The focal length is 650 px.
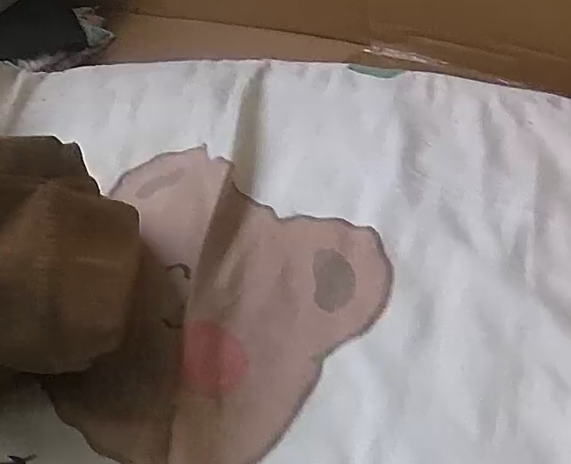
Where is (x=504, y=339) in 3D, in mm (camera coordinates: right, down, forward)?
(93, 41, 264)

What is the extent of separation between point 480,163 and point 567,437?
0.544 ft

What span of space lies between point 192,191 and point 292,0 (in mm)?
244

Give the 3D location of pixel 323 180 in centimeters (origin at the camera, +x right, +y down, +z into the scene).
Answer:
(2.1, -2.8, 36.3)

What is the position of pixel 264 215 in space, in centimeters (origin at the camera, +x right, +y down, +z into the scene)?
(-1.1, -0.9, 35.2)

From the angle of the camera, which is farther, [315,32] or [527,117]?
[315,32]

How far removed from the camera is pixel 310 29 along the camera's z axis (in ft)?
1.781

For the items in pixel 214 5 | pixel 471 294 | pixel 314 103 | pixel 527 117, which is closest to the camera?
pixel 471 294

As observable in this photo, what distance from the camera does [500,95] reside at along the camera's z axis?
39.2 centimetres

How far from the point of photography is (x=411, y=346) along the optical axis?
0.272 meters

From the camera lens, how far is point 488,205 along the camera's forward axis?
1.062 feet

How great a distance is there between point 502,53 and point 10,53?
1.428 ft

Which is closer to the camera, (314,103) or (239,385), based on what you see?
(239,385)

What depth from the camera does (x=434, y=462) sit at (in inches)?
9.05

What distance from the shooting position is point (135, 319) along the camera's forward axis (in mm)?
312

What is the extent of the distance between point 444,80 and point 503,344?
0.687ft

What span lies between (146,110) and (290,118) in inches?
4.41

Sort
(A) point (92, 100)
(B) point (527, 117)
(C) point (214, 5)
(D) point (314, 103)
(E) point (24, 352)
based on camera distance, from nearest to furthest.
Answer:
(E) point (24, 352)
(B) point (527, 117)
(D) point (314, 103)
(A) point (92, 100)
(C) point (214, 5)

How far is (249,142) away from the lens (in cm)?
40.4

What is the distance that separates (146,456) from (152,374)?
0.041 metres

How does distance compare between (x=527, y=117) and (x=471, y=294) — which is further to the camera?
(x=527, y=117)

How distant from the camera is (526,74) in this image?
0.420 metres

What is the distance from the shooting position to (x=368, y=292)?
0.298 metres
